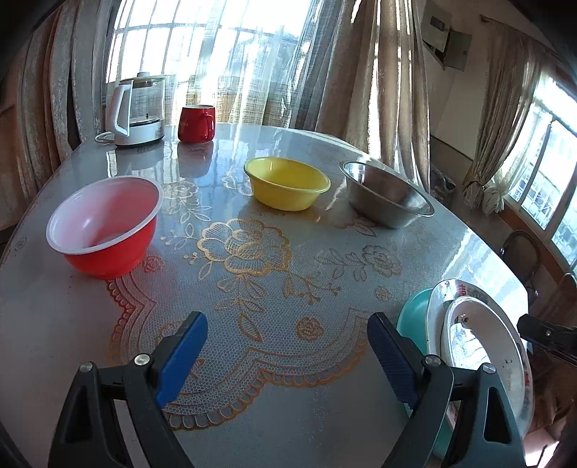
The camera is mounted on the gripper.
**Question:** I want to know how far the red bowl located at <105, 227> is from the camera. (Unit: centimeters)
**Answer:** About 16.9 centimeters.

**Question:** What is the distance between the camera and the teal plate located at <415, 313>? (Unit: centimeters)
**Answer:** About 18.2 centimeters.

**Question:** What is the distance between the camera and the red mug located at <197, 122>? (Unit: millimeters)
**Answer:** About 388 millimeters.

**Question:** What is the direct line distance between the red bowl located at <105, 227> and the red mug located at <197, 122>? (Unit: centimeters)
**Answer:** About 33.2 centimeters.

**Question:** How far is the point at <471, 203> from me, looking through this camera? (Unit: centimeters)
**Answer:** About 141.0 centimeters.

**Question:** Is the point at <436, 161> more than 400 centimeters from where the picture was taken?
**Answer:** No.

